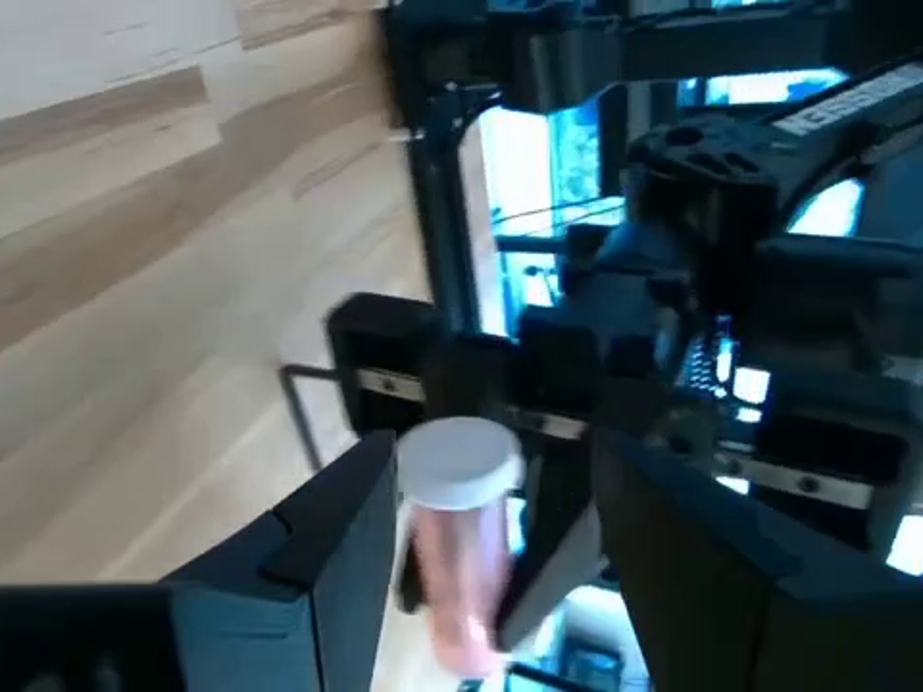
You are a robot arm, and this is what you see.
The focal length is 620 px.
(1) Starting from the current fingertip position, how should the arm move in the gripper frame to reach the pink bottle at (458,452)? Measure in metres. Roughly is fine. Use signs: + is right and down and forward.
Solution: -0.01, 0.02, 0.03
